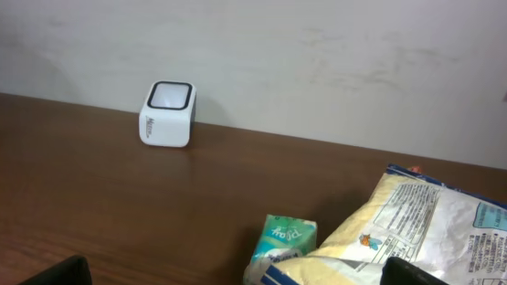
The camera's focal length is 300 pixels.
Q: Listing the scanner located at (168, 113) and the green packet located at (284, 242) by position from left to right, someone accidentally reversed the order. Which ended up first, the scanner located at (168, 113) or the green packet located at (284, 242)?
A: The green packet
Q: If the hand sits mid-frame, which side of it, right or left, has more room to spare because of the bag located at (419, 247)?
A: Left
Q: Scanning this image right to left, as in Arabic, would you reach the bag located at (419, 247) before or after the centre?
A: Before
Q: If you flipped this picture across its horizontal axis, on which side of the scanner located at (168, 113) would the green packet located at (284, 242) be: right or left?
A: Right
